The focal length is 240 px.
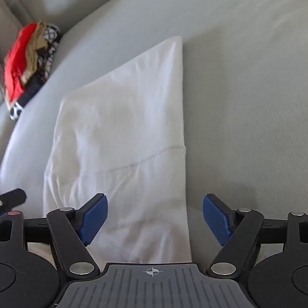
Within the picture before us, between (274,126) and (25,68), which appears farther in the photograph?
(25,68)

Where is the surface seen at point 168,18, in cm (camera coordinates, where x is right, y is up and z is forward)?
(2.5, 23.2, 36.4)

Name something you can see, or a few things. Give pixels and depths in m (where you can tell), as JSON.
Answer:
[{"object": "white garment", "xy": [124, 147]}, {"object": "grey sofa cushion", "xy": [263, 121], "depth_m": 0.194}]

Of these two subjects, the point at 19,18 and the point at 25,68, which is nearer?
the point at 25,68

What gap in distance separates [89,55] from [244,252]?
0.53 meters

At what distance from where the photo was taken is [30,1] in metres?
0.64

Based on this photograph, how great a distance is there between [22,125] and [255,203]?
0.65m

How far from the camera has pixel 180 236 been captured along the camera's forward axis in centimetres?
19.0

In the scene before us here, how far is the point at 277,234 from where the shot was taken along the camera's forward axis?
83 millimetres

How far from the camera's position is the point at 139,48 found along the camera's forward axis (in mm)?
385

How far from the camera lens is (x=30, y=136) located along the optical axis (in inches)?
21.53

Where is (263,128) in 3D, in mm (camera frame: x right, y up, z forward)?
(94, 22, 192)

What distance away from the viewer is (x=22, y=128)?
1.996 ft

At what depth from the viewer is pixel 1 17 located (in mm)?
658

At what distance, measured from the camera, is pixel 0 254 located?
58 millimetres

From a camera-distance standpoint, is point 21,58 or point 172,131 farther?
point 21,58

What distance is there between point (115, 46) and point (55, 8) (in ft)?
1.36

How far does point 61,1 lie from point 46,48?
6.65 inches
